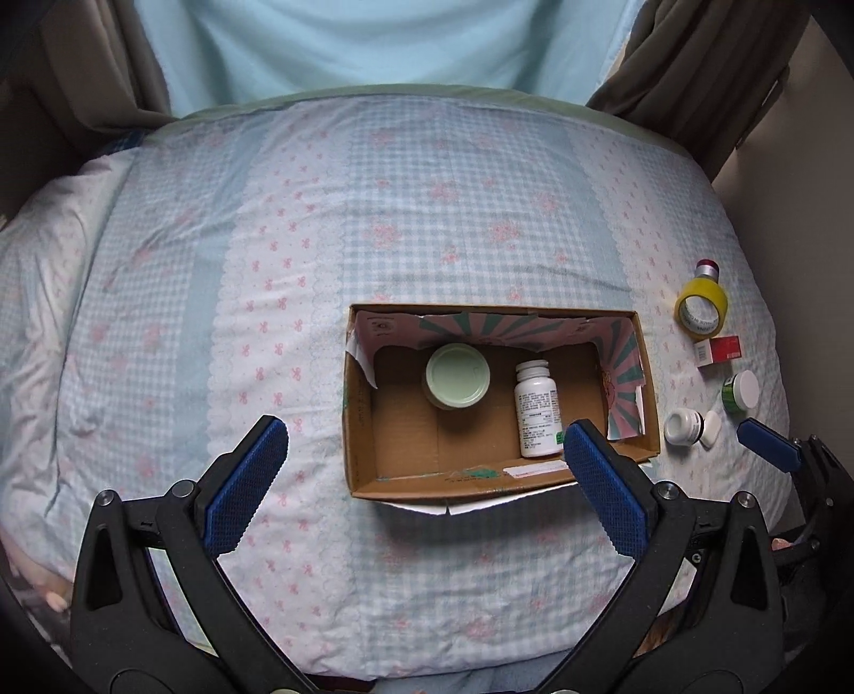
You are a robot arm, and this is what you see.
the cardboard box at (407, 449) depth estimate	13.5 inches
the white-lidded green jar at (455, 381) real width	2.8 inches
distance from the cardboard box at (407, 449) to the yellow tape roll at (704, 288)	19.2 inches
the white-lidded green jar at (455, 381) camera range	13.1 inches
